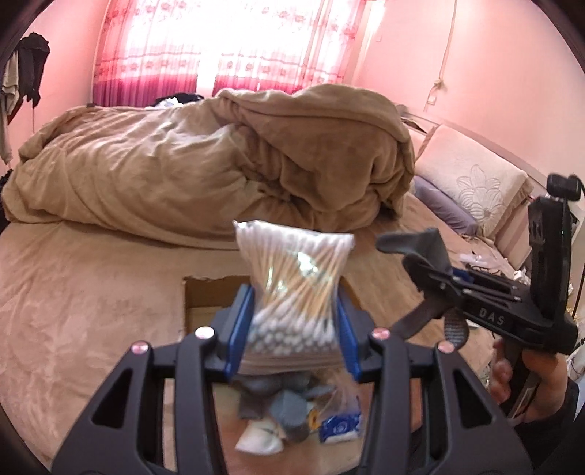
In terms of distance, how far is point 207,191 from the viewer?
0.38 meters

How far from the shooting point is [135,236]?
397mm

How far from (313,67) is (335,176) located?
2666 millimetres

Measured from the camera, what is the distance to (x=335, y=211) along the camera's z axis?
55.9cm

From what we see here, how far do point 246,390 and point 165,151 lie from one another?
43.3 centimetres

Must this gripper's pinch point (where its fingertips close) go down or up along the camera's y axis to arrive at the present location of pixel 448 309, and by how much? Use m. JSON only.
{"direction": "down", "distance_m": 0.030}

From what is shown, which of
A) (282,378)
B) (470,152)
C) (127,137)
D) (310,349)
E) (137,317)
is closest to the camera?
(310,349)

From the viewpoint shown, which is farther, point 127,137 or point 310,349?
point 127,137

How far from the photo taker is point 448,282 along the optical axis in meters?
0.15

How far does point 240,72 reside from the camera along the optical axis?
2003 millimetres

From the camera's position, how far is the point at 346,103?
30.1 cm

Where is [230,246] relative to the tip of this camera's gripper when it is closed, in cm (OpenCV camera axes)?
(-12.4, -1.5, 32.0)

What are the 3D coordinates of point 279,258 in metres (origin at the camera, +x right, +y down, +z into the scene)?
(-0.006, 0.012, 0.121)

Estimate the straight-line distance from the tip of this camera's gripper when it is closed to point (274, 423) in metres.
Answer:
0.19

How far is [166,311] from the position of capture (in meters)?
0.29

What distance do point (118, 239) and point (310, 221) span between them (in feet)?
1.44

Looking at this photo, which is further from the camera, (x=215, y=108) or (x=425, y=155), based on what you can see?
(x=425, y=155)

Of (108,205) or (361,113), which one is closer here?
(361,113)

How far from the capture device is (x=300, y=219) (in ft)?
1.69

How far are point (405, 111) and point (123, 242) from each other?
2.24 m

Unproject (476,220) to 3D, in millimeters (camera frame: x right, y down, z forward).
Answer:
(956, -83, 859)

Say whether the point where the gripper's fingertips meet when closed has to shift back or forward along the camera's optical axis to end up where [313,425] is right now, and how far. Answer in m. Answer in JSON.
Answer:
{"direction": "forward", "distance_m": 0.070}

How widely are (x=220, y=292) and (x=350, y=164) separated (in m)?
0.30

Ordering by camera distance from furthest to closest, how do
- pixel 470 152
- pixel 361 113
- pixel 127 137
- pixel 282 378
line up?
pixel 470 152
pixel 127 137
pixel 361 113
pixel 282 378

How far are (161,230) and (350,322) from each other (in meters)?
0.42

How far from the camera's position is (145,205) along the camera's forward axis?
36.5cm

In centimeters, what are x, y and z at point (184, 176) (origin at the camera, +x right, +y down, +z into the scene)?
(-19.4, -10.9, 36.7)
